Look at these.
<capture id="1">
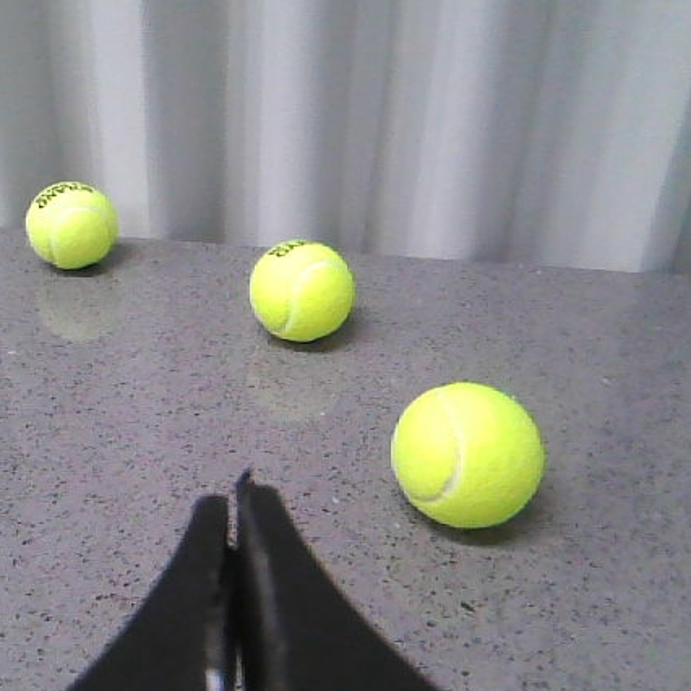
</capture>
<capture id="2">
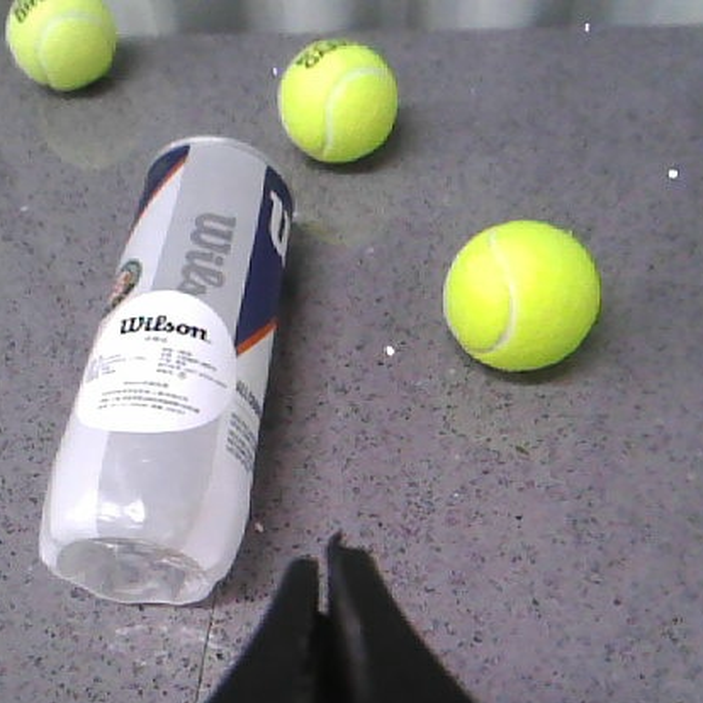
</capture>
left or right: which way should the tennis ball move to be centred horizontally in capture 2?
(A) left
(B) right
A
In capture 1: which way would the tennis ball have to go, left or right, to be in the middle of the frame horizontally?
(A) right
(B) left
B
